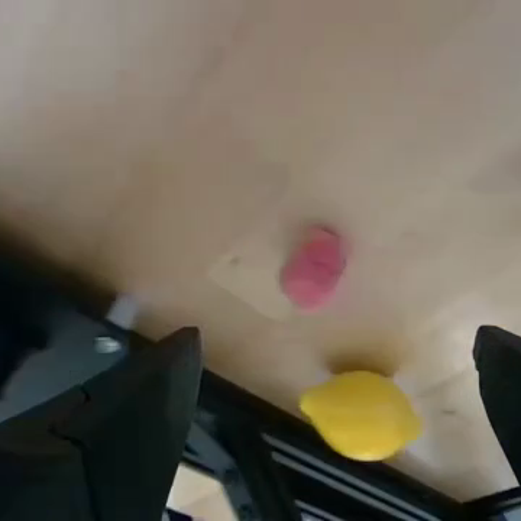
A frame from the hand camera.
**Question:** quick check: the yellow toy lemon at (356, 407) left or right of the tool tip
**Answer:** Right.

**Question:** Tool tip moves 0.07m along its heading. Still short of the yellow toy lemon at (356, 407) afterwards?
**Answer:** Yes.

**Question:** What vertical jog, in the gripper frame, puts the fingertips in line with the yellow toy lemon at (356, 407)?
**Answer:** 0.087m down.

